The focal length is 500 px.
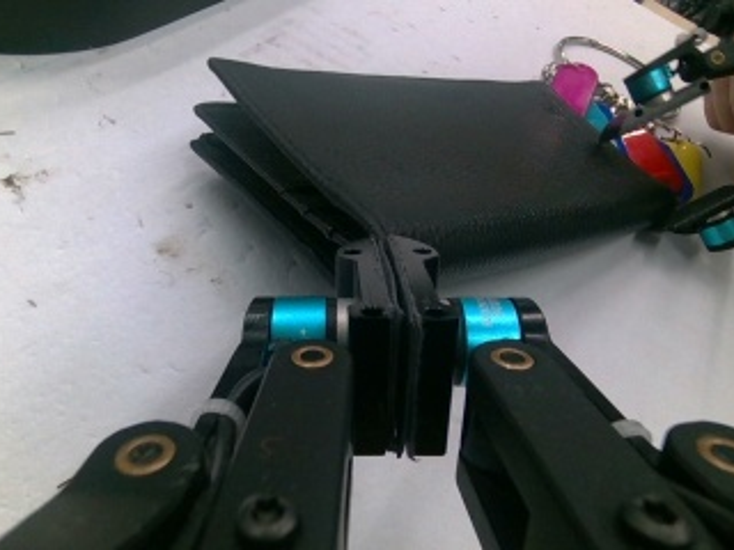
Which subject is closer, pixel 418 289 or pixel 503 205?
pixel 418 289

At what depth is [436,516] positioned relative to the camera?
0.428 feet

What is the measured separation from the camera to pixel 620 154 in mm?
243

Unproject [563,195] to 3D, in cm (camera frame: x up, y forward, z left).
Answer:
(2.9, 18.8, -7.2)

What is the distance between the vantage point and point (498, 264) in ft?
0.534

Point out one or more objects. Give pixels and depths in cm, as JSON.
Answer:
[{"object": "tags", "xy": [645, 150], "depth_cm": 26.1}]

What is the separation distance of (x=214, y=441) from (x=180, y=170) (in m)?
0.129

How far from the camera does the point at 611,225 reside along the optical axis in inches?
7.97

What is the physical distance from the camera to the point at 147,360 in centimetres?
12.8

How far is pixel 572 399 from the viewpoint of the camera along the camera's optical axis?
6.4 centimetres

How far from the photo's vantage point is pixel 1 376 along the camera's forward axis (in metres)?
0.114

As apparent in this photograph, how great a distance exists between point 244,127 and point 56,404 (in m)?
0.097

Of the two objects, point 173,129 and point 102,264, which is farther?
point 173,129

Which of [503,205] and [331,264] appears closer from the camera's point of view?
[331,264]

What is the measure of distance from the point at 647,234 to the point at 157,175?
0.215 metres

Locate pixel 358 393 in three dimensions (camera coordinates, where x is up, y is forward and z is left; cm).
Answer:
(-2.0, 8.3, 0.1)

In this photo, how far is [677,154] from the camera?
10.52 inches

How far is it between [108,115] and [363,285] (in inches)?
5.38
